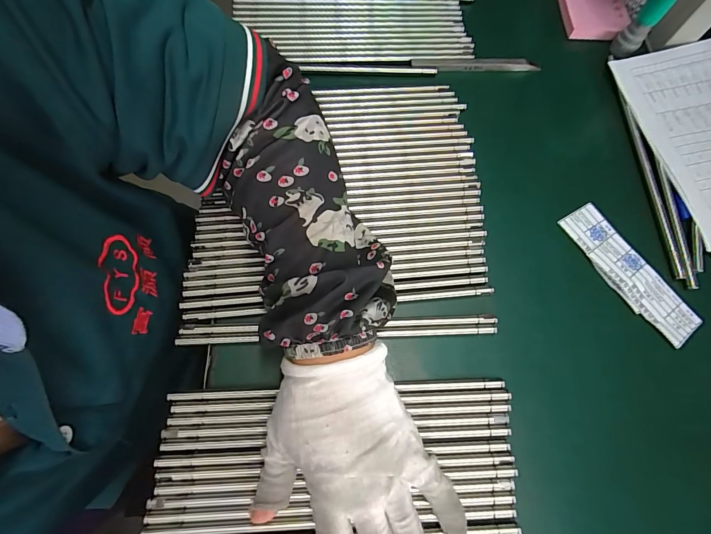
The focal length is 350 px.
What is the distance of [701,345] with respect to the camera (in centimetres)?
28.2

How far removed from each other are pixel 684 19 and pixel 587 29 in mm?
81

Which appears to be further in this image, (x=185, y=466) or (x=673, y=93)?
(x=673, y=93)

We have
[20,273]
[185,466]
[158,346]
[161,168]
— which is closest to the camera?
[20,273]

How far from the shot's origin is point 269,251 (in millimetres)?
221

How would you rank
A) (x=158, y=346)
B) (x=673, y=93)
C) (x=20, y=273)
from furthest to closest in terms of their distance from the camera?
(x=673, y=93) > (x=158, y=346) > (x=20, y=273)

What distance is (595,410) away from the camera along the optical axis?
0.273 metres

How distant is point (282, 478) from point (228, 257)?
0.166 metres

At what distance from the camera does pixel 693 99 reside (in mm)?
350

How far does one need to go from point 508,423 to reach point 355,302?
0.152 meters

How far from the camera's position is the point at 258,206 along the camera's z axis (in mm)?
220

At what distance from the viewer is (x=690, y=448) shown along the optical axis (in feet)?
0.857

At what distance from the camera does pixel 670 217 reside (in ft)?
1.048

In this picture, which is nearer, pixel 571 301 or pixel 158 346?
pixel 158 346

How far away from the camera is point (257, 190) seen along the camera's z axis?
0.219 m

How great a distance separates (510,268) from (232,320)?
232mm

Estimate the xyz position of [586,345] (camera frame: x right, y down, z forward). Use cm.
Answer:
(18.7, 6.3, 28.8)

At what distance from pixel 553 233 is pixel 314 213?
224 mm

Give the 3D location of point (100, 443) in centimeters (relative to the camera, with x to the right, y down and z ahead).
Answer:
(-16.2, 11.2, 22.5)

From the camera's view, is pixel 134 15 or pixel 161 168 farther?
pixel 161 168

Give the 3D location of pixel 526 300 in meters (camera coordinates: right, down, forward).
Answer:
(0.142, 0.028, 0.294)

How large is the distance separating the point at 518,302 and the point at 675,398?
133mm

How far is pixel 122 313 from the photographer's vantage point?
214 millimetres
